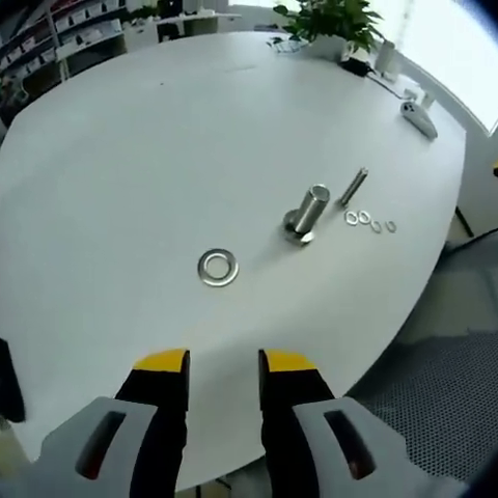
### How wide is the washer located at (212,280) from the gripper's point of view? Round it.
~4 cm.

